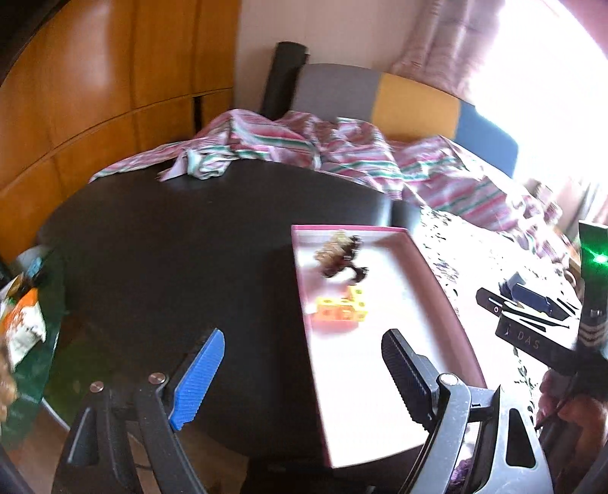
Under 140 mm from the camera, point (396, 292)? No.
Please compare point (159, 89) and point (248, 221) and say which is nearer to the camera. The nearer one is point (248, 221).
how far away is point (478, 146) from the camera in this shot Its depth is about 714 mm.
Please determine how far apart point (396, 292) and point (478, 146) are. roughly 968 mm
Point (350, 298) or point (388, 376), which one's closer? Point (388, 376) is closer.
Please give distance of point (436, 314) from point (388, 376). Best guess: 119 mm.
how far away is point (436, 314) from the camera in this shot I'd say 273 mm.
